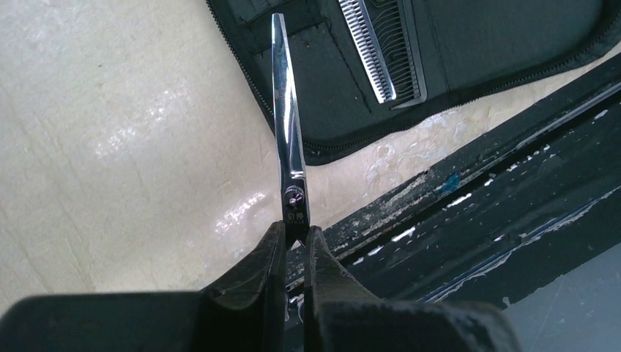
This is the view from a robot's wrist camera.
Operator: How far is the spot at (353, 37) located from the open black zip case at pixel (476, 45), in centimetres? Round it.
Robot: 7 centimetres
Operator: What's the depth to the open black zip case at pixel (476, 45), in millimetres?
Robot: 177 millimetres
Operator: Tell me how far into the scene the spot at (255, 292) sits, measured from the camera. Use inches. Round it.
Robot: 3 inches
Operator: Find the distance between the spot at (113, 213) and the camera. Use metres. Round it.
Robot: 0.19 metres
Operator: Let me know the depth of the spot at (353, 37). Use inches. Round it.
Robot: 7 inches
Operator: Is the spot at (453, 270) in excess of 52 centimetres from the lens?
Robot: no
